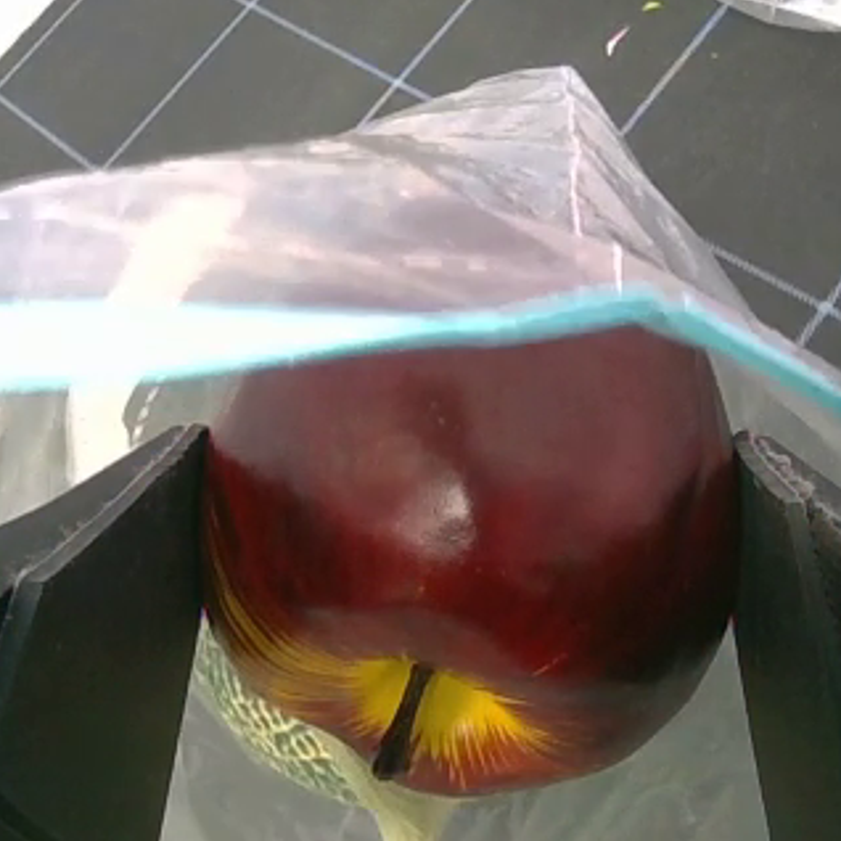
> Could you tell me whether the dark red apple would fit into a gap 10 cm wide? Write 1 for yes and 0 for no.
1
